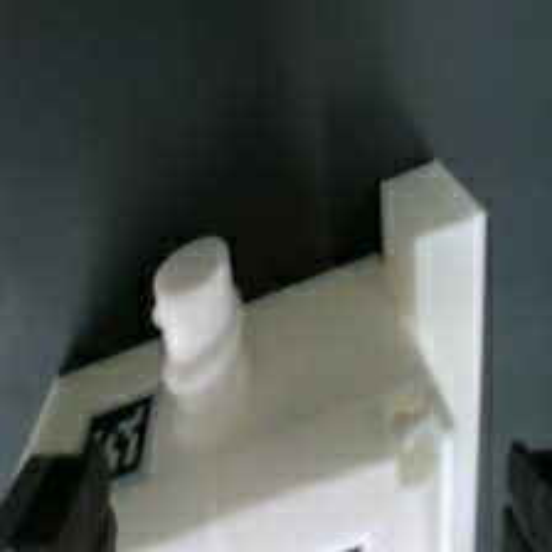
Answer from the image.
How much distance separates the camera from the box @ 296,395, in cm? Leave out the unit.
10.8

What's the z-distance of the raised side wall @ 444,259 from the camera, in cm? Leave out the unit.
11.2

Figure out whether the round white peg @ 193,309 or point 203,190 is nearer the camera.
round white peg @ 193,309

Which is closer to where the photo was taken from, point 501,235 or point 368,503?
point 368,503

